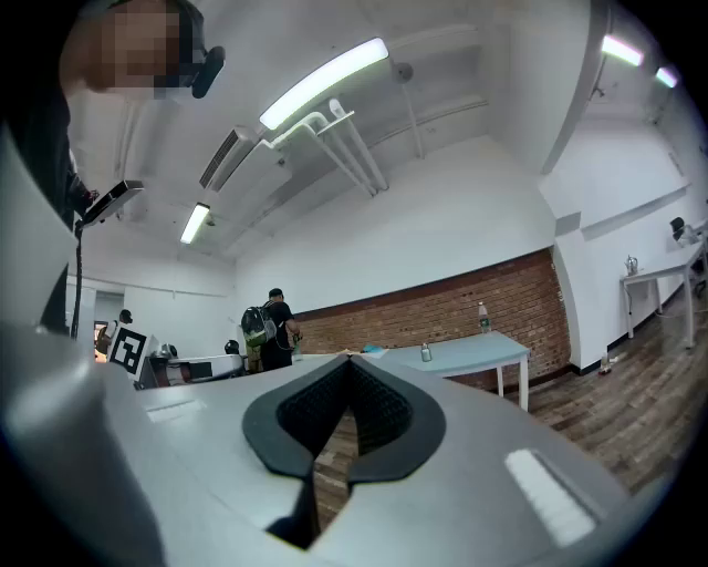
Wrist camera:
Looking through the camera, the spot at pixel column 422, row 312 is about 1.74 m away.
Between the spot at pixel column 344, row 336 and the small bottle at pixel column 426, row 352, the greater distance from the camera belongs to the spot at pixel column 344, row 336.
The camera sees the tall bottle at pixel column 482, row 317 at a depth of 1.32 m.
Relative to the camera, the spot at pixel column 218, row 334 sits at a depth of 2.96 m.
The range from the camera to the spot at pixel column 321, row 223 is 2.47 m.
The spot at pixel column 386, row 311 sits 1.94 m from the camera.
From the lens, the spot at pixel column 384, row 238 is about 1.93 m away.
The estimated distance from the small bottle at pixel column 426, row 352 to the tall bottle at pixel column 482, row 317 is 0.71 m.
